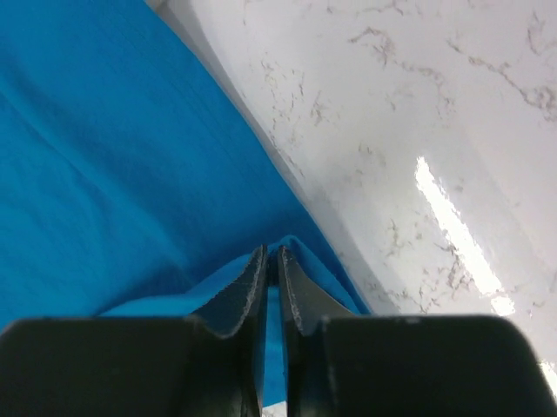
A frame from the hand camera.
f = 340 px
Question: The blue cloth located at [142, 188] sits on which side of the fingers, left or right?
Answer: Left.

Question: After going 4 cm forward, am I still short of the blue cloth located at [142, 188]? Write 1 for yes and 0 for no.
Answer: 1

